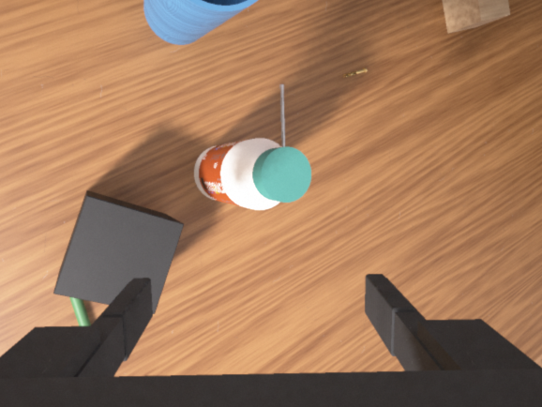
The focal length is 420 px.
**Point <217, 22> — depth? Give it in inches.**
Roughly 10 in from the viewpoint.

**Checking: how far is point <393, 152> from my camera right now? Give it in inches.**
Looks like 16 in.

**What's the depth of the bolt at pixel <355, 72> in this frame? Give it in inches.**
It's 15 in away.

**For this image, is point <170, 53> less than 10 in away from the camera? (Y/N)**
N

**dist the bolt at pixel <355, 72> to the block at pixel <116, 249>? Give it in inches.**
Around 10 in, point to point.

